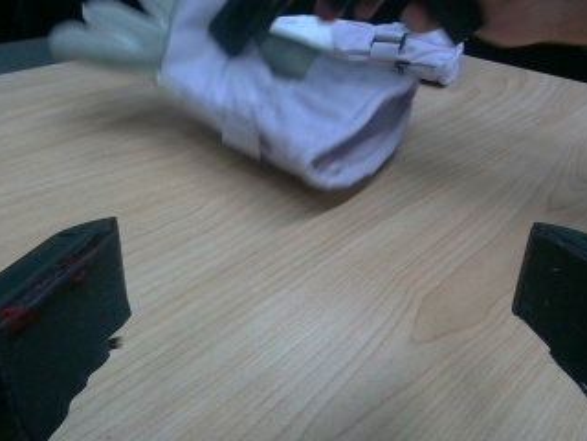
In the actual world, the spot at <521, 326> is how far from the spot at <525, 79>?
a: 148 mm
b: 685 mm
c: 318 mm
c: 318 mm
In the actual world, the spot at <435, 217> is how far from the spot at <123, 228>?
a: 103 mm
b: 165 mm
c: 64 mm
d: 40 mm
b: 165 mm
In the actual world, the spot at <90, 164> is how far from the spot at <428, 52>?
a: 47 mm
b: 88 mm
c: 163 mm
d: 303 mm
d: 303 mm
